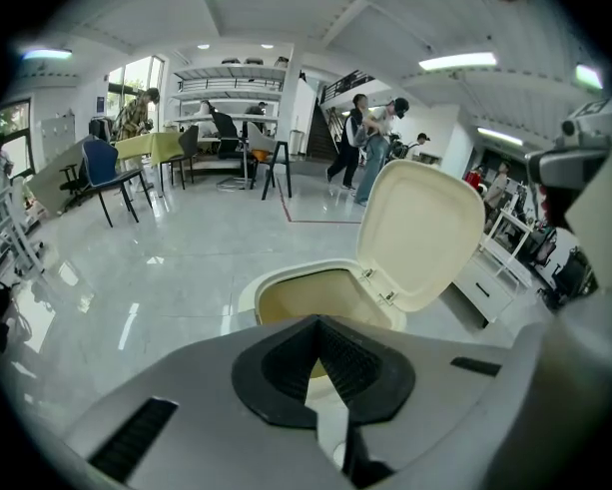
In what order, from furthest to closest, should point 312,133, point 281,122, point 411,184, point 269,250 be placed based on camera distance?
point 312,133 → point 281,122 → point 269,250 → point 411,184

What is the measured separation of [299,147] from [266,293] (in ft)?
17.152

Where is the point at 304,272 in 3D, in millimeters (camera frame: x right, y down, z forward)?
(-4, 58, 306)

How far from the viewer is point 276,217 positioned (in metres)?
1.339

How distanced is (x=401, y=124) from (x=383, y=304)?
5.830 meters

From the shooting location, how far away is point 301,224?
1296 mm

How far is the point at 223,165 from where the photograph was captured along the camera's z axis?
2311mm

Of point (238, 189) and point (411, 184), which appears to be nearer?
point (411, 184)

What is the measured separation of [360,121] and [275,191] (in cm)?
146.9

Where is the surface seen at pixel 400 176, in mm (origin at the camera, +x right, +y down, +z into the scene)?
(155, -114, 208)

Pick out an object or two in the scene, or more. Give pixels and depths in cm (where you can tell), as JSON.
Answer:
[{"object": "yellow-green table", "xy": [153, 149]}, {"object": "lid", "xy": [426, 235], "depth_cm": 19.7}, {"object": "blue chair", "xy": [103, 165]}]

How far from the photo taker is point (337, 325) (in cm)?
9.1

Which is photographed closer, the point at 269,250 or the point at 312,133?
the point at 269,250

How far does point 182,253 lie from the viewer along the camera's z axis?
801mm

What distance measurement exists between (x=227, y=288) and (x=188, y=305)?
19.7 centimetres

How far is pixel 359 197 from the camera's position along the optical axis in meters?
2.010

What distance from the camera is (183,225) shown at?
104.0 cm

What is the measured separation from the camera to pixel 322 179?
3068 millimetres
